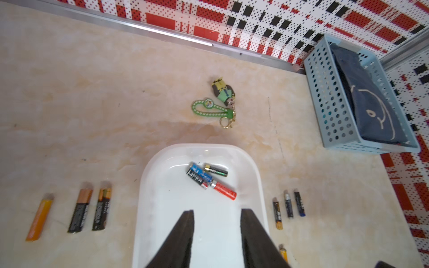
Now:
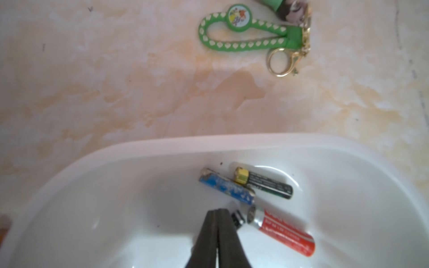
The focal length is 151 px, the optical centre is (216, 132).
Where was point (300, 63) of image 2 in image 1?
[232, 123]
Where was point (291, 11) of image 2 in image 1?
[229, 104]
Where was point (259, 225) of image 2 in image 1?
[214, 186]
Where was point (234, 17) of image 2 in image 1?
[207, 103]
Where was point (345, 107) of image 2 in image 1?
[251, 143]
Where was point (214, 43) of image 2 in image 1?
[198, 112]
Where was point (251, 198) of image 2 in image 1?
[211, 177]
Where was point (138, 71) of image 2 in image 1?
[163, 120]
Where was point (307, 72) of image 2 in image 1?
[235, 127]
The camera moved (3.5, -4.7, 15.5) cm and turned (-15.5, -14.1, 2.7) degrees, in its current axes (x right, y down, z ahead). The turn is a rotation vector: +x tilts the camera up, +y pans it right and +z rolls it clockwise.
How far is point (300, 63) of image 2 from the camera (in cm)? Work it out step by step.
Match in image 1: (232, 123)
Lens distortion: small, but non-square pixels can throw off triangulation
Estimated depth ≈ 13.5 cm
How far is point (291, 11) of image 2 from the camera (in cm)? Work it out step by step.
Match in image 1: (229, 104)
Lens distortion: small, but non-square pixels can throw off triangulation
Estimated depth ≈ 12.4 cm
